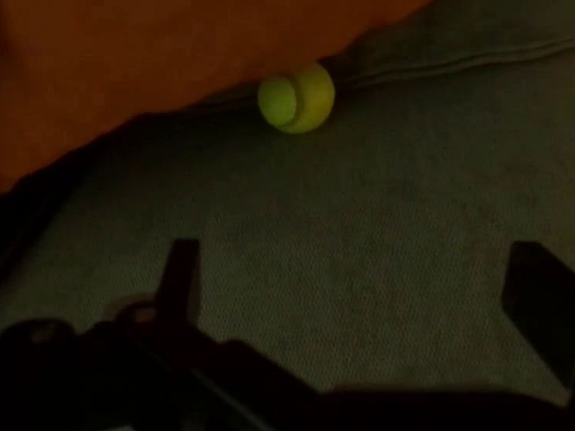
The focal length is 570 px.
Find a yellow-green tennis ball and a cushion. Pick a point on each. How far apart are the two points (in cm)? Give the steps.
Yellow-green tennis ball: pixel (293, 94), depth ~ 41.8 cm
Cushion: pixel (359, 218), depth ~ 40.8 cm
Difference across the image ~ 10.2 cm
Depth difference = 41.8 - 40.8 = 1.0 cm
Distance = sqrt(difference across the image**2 + depth difference**2) = sqrt(10.2**2 + 1.0**2) = 10.2 cm
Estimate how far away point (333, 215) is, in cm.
41.5
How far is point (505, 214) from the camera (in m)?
0.38
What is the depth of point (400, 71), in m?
0.47
